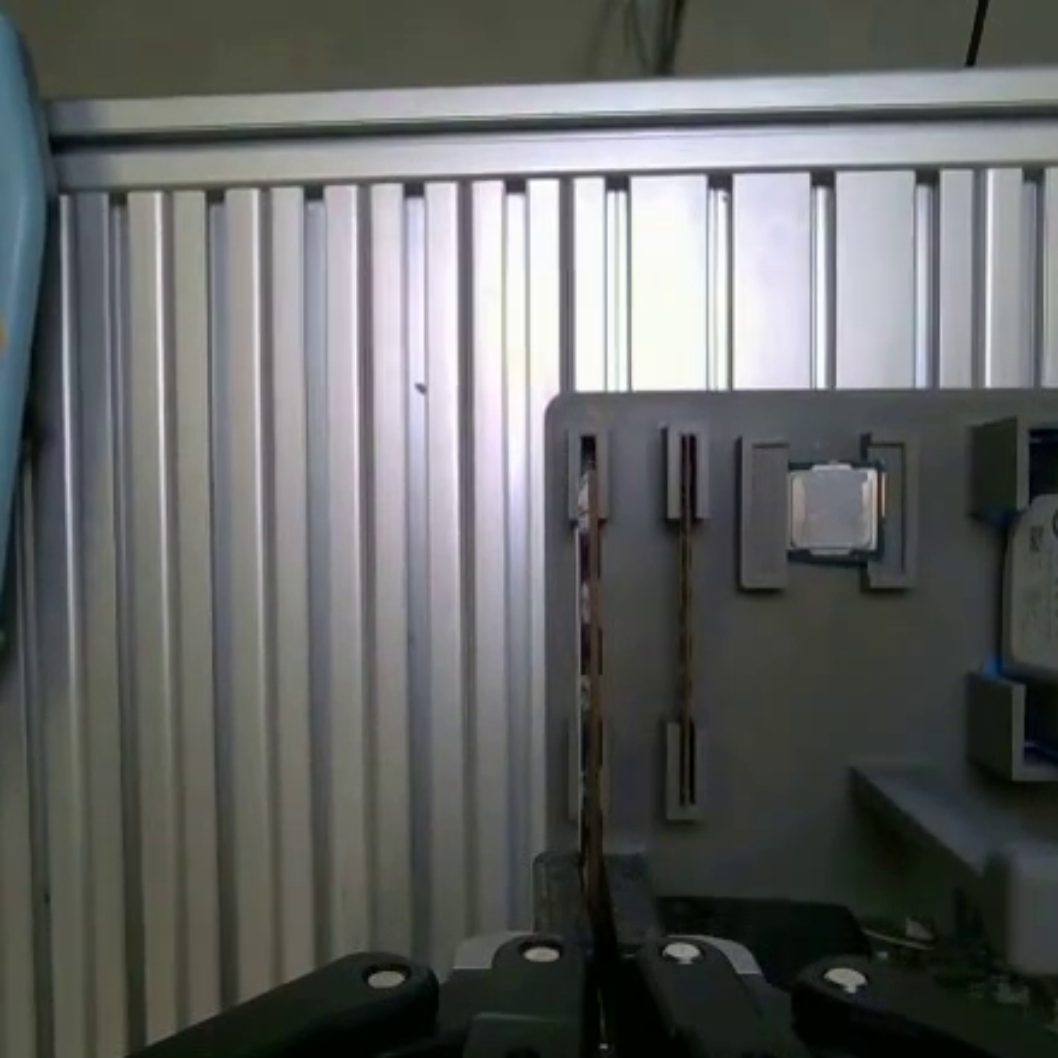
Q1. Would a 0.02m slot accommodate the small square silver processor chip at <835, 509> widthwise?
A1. no

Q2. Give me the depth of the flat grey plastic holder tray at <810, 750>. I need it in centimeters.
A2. It's roughly 36.3cm from the lens.

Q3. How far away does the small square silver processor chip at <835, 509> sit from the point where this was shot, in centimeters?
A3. 35.2cm.

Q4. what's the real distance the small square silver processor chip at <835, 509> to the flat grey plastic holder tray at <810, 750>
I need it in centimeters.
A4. Straight line: 9.2cm.

